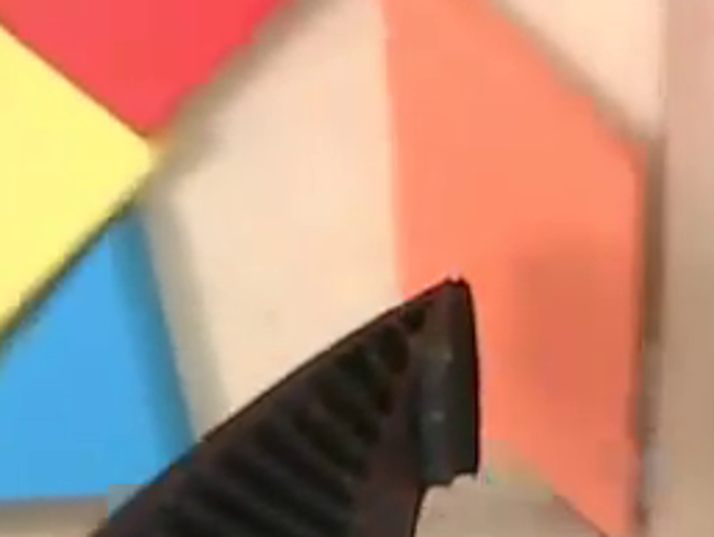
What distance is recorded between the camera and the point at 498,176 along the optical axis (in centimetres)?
14.0

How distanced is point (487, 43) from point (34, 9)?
4.7cm

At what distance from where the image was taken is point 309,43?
14.0 centimetres

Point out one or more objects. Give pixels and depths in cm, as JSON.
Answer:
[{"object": "small light-blue triangle", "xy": [68, 393], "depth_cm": 16.3}, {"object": "orange parallelogram", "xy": [512, 265], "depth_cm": 14.6}]

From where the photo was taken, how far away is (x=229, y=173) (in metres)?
0.15

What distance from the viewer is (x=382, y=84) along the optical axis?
14.0 centimetres

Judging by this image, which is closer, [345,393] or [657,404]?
[345,393]

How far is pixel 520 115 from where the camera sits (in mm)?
135

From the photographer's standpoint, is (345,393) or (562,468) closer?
(345,393)

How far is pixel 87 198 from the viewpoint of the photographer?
146mm

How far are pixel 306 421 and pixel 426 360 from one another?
1.4cm

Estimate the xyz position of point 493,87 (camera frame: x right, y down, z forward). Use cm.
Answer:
(1.4, -1.9, 13.4)

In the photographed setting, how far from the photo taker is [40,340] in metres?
0.16

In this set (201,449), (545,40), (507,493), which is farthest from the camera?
(507,493)

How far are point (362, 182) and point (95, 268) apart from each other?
0.03 m

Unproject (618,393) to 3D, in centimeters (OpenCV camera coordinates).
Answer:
(3.1, 1.5, 15.2)

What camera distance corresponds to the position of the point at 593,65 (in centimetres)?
13.5

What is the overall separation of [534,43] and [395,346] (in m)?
0.04
